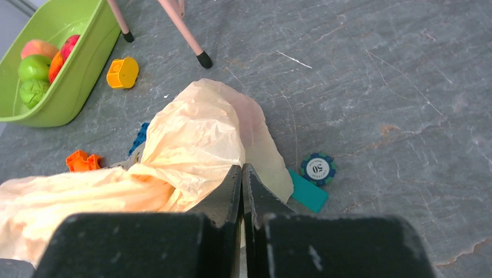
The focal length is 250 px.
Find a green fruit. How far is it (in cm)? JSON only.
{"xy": [33, 90], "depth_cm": 51.8}
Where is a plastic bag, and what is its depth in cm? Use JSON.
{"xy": [209, 134], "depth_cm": 16.7}
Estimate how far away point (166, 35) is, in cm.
52.5
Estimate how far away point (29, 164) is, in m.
0.52
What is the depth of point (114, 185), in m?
0.17
